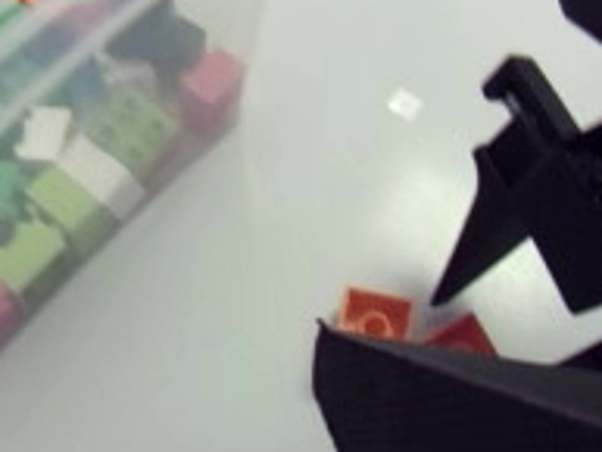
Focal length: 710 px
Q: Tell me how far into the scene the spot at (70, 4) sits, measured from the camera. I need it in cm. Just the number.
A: 16.9
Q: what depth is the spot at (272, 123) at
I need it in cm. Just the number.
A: 37.4
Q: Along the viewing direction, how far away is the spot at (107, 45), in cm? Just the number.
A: 21.1
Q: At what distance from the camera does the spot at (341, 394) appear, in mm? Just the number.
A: 104
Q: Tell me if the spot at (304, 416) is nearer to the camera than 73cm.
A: yes
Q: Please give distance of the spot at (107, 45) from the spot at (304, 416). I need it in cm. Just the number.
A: 17.8
